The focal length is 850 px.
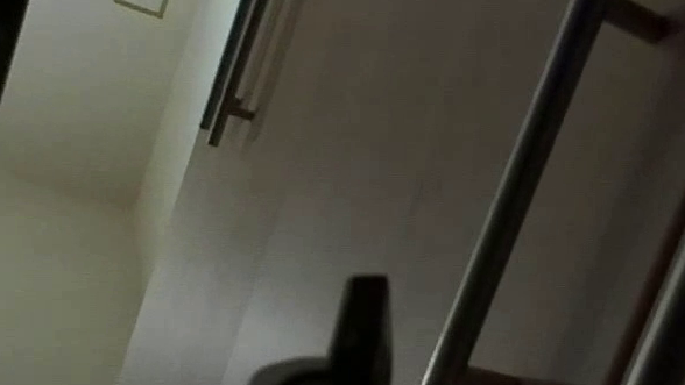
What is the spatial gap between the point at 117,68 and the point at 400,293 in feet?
14.647

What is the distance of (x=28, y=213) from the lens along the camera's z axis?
467.4cm

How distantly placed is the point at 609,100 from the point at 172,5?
14.775ft

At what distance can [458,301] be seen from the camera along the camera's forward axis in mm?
268

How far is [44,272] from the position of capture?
14.367ft

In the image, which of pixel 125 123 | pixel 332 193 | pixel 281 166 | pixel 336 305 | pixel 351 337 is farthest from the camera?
pixel 125 123

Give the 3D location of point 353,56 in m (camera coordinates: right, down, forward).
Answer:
(0.008, -0.089, 0.571)

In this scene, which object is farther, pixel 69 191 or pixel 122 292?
pixel 69 191

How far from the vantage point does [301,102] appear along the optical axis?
2.193 ft

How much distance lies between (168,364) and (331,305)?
1.421 feet

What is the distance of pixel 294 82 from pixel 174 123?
389.8cm

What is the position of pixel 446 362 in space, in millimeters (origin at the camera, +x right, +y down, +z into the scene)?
(33, 54, 268)

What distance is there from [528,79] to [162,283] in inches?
30.27

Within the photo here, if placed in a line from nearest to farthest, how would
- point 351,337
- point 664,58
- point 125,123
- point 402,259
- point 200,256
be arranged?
point 351,337
point 664,58
point 402,259
point 200,256
point 125,123

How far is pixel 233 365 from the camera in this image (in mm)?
625

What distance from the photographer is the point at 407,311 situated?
1.234ft

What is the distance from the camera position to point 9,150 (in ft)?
15.459

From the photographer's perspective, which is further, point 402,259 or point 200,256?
point 200,256

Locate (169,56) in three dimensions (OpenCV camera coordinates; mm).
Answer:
(-877, -702, 4640)

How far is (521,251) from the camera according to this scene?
0.302 metres

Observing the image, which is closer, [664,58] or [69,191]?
[664,58]

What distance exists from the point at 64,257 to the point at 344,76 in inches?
163.90

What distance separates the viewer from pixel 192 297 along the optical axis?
0.843m
